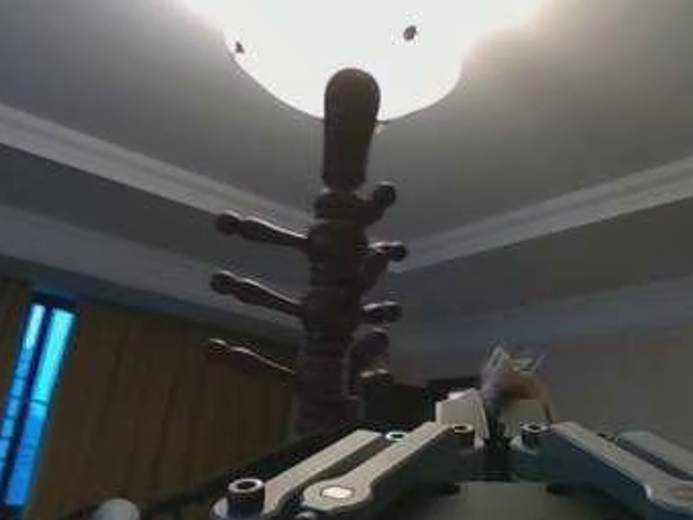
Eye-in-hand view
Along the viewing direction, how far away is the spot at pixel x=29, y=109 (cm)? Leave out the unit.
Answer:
335.4
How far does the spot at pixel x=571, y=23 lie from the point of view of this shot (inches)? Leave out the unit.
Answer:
89.4
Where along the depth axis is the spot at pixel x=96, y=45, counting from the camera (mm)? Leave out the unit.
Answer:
2803
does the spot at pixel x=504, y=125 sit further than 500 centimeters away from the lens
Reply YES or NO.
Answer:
NO
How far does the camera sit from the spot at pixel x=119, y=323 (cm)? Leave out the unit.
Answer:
524.3
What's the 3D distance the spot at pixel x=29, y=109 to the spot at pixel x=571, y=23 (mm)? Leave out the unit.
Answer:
2213
